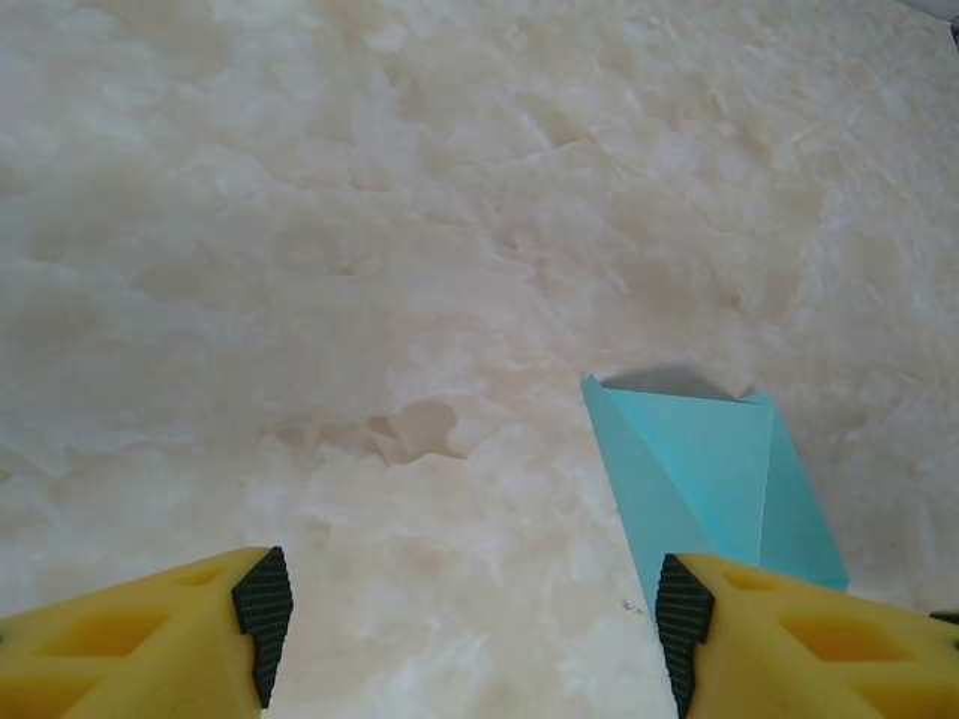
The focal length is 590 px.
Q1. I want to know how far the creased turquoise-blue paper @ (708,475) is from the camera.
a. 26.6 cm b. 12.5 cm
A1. a. 26.6 cm

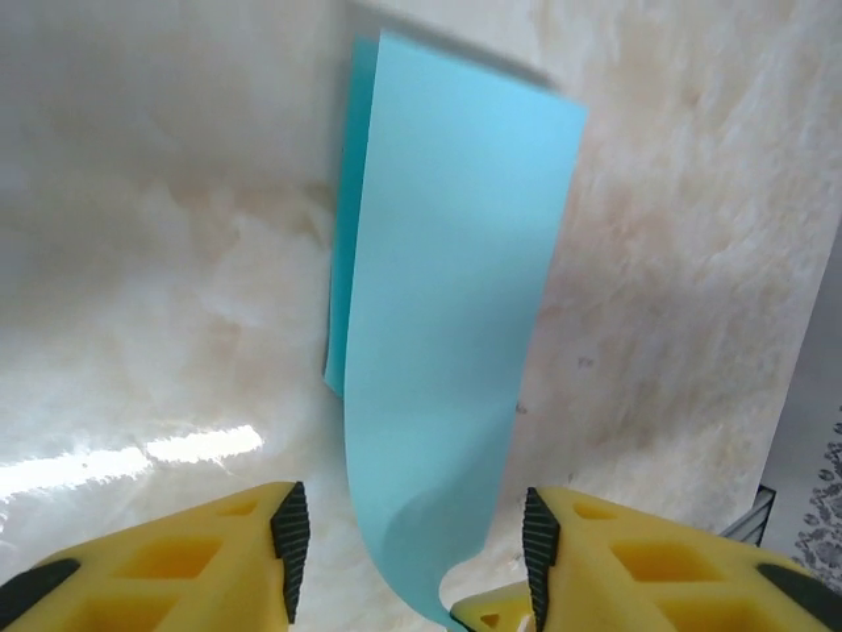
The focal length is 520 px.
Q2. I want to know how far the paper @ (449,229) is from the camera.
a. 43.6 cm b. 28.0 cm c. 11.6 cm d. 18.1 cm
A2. d. 18.1 cm

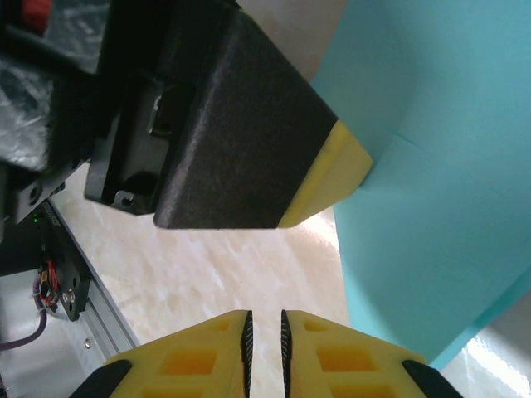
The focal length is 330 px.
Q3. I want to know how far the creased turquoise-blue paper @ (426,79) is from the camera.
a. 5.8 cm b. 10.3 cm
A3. b. 10.3 cm

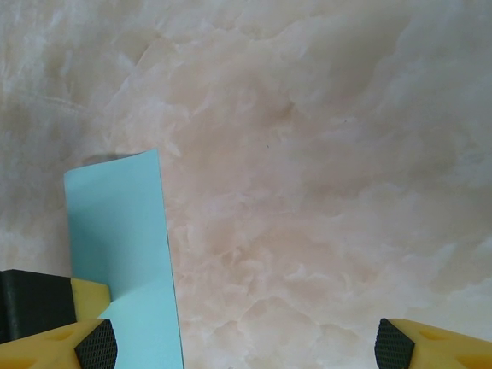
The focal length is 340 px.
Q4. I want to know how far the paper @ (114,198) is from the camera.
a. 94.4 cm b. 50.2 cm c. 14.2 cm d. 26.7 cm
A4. d. 26.7 cm

